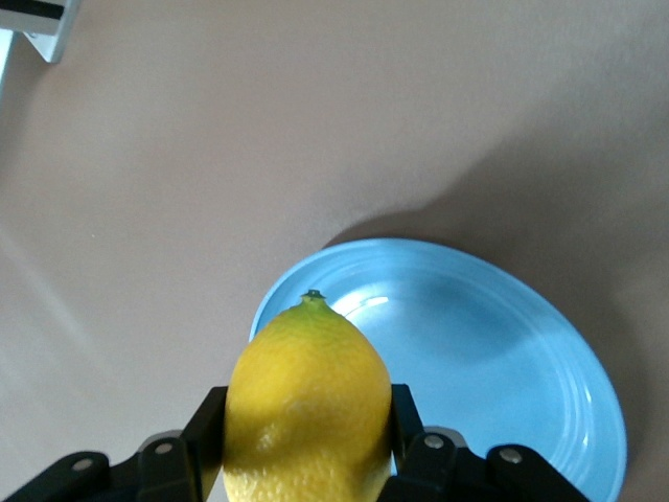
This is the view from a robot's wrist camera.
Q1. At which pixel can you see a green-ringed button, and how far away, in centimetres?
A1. I can't tell, because I don't see any green-ringed button.

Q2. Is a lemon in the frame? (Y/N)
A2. Y.

